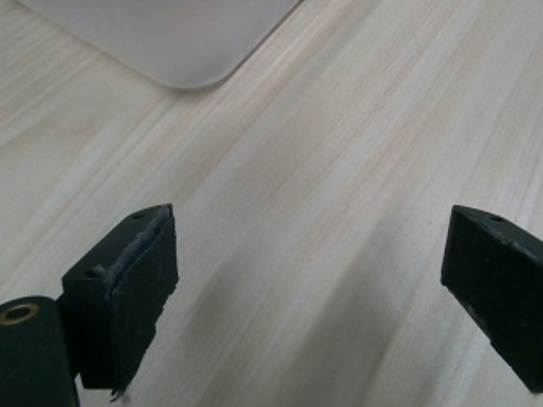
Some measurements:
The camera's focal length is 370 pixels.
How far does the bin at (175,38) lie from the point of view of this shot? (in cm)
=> 16.5 cm.
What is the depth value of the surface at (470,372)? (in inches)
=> 4.5 in.
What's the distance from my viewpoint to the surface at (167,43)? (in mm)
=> 163 mm.
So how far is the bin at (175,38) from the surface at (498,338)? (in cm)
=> 16.3 cm.
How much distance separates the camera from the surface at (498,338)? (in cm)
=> 7.4 cm.
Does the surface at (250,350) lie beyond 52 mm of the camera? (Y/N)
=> Y.
